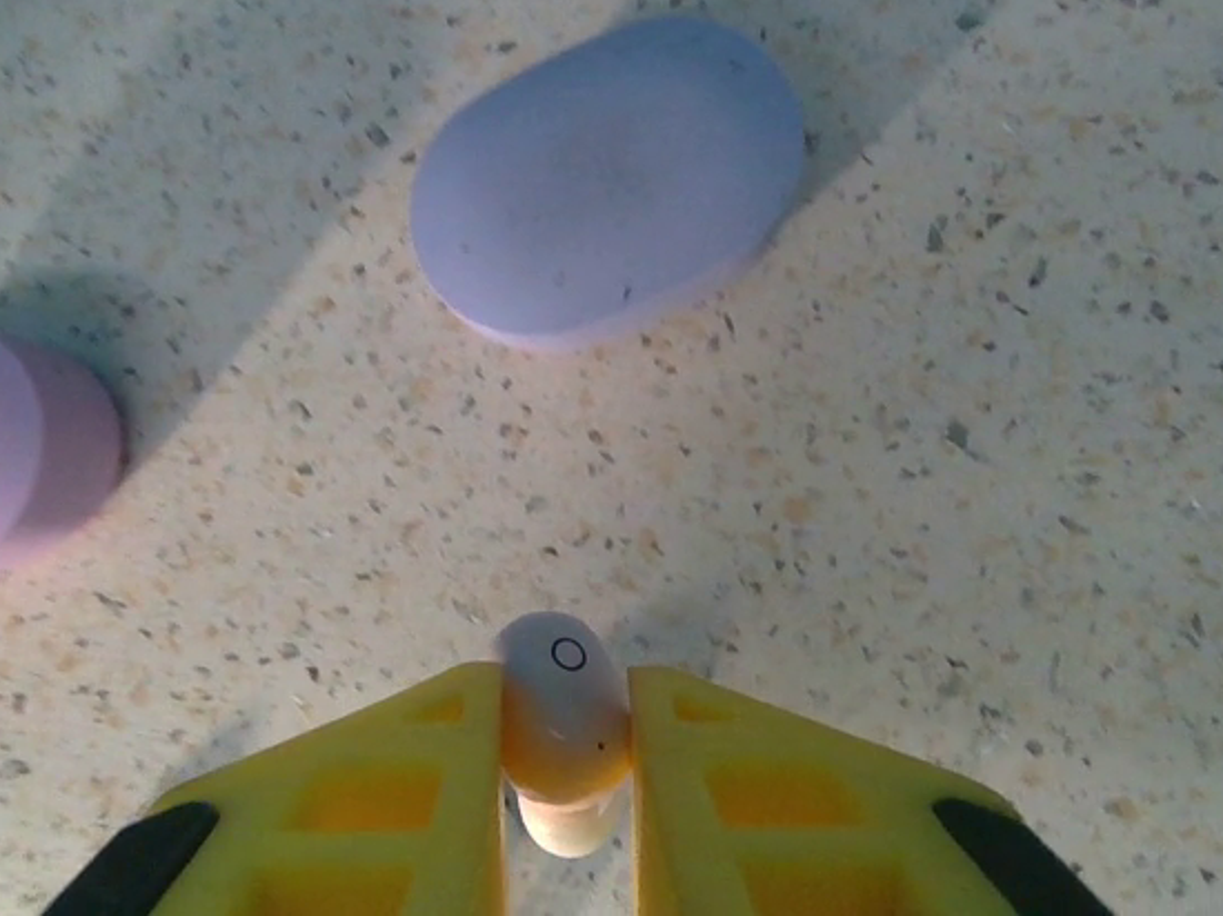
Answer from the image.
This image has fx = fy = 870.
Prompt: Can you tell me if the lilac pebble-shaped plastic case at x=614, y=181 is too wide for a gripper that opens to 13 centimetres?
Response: no

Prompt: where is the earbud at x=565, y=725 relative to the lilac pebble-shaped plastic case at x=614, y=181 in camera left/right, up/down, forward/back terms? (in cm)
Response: left by 1 centimetre, down by 6 centimetres, back by 3 centimetres

